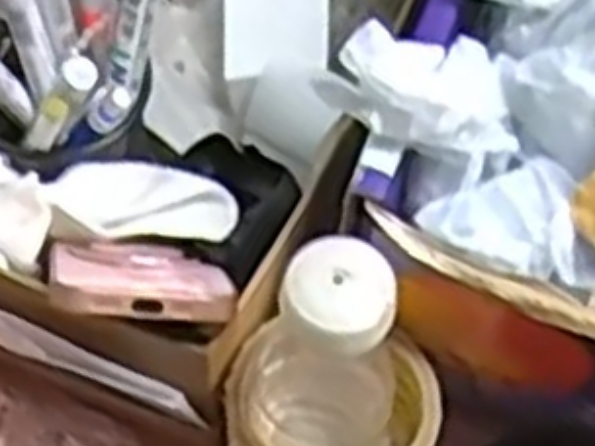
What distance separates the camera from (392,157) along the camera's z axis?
1.770ft

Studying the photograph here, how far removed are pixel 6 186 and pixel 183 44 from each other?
137 millimetres

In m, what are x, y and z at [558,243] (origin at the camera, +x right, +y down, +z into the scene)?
(0.102, 0.008, 0.533)

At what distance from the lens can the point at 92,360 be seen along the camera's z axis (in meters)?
0.561

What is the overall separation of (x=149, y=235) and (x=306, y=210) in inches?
2.85

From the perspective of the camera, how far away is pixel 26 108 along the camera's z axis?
2.020 feet

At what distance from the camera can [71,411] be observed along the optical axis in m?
0.628

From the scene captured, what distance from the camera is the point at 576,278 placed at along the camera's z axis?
1.767 feet

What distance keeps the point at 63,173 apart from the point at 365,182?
0.151 meters

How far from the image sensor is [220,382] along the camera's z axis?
565mm

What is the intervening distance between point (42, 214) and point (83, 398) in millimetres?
97

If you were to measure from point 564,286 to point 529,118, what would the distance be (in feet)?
0.225

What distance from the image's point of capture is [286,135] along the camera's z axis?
2.096ft

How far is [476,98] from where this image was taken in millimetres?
536

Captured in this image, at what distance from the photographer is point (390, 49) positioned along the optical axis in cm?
53.0

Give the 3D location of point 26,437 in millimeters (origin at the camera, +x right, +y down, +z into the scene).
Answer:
(-130, 103, 630)

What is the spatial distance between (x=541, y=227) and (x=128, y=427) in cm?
21.4

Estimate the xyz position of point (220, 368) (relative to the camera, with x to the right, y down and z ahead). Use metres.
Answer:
(-0.033, 0.062, 0.564)
